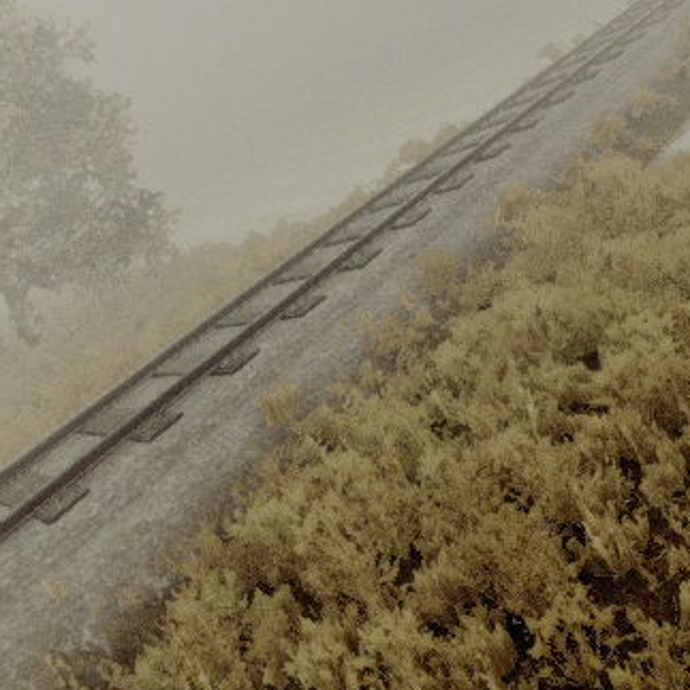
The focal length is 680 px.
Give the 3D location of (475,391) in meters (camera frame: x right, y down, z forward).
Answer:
(1.12, 0.42, 6.45)

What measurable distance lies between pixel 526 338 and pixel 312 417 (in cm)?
214

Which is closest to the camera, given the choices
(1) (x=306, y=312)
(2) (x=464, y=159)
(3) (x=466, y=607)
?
(3) (x=466, y=607)

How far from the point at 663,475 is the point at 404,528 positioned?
173cm

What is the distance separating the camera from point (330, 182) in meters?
26.1

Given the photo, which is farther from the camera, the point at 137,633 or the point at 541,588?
the point at 137,633

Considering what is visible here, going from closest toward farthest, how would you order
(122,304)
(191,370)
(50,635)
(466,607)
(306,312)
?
(466,607), (50,635), (191,370), (306,312), (122,304)

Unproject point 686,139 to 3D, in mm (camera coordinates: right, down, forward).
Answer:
(5141, -3170, 11526)

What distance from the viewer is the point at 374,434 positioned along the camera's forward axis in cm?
604

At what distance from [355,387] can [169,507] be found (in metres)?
2.28

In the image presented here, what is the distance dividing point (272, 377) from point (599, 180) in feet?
17.1

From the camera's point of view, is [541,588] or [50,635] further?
[50,635]

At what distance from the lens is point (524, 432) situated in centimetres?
563

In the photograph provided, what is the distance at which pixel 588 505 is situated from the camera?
4.64 metres

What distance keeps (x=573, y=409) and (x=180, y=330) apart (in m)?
8.72

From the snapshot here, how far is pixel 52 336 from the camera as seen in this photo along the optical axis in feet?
61.0

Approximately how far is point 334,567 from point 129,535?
2417 mm

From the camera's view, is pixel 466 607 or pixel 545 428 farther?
pixel 545 428

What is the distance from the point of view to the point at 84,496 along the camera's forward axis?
6910 mm

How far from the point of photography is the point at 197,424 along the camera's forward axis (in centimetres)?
757

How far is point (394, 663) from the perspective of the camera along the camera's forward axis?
394 centimetres

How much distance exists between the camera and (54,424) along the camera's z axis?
11.3 metres
